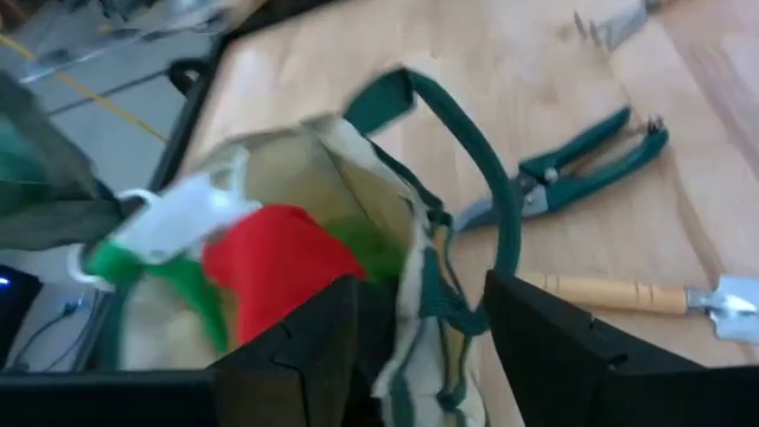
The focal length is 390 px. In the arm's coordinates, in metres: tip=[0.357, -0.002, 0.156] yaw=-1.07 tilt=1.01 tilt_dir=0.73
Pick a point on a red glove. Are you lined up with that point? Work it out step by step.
Red glove: at (275, 260)
Spot straight below the gripper: (442, 322)
Offset right in the picture ≈ -0.062 m
Offset up in the picture ≈ 0.028 m
Picture right, in the arm's axes = (cos(yaw), sin(yaw)) = (cos(-1.07), sin(-1.07)) = (0.480, -0.877)
Picture up, in the arm's axes = (-sin(yaw), cos(yaw)) = (0.877, 0.480)
Move = offset right · picture right + offset up · picture up = -0.062 · (0.480, -0.877) + 0.028 · (0.877, 0.480) = (-0.005, 0.068) m
Target = tip + move = (0.357, -0.002) + (-0.005, 0.068) = (0.352, 0.066) m
Distance to move = √((-0.005)² + 0.068²) = 0.068 m
Lined up (within 0.02 m)? 0.068 ≥ 0.02, so no
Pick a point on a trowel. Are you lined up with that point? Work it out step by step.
Trowel: at (728, 304)
Spot straight below the gripper: (442, 322)
Offset right in the picture ≈ 0.132 m
Offset up in the picture ≈ 0.033 m
Picture right, in the arm's axes = (cos(yaw), sin(yaw)) = (cos(-1.07), sin(-1.07)) = (0.480, -0.877)
Picture up, in the arm's axes = (-sin(yaw), cos(yaw)) = (0.877, 0.480)
Move = offset right · picture right + offset up · picture up = 0.132 · (0.480, -0.877) + 0.033 · (0.877, 0.480) = (0.092, -0.100) m
Target = tip + move = (0.357, -0.002) + (0.092, -0.100) = (0.449, -0.102) m
Distance to move = √(0.092² + (-0.100)²) = 0.136 m
Lined up (within 0.02 m)? 0.136 ≥ 0.02, so no
